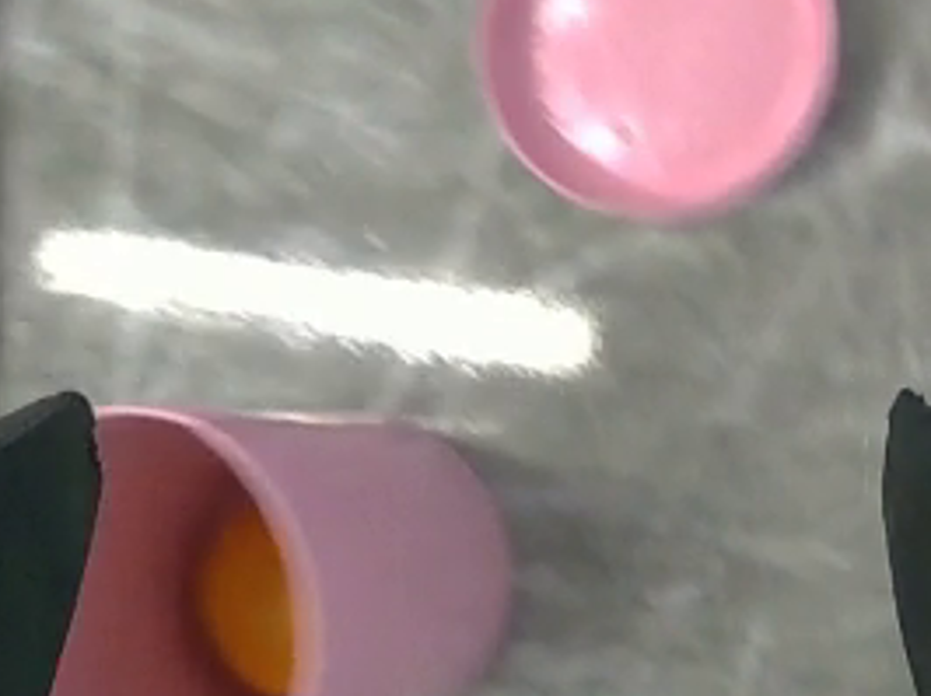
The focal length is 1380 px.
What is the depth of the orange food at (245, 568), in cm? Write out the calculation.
True size ≈ 5.5 cm
Endpoints: (245, 505), (245, 683)
Apparent size = 683 − 505 = 178 px
Depth = focal length × true size / apparent size = 1380 × 5.5 / 178 = 42.6 cm
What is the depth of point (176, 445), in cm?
36.9
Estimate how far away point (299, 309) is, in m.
0.479
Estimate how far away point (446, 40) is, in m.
0.478
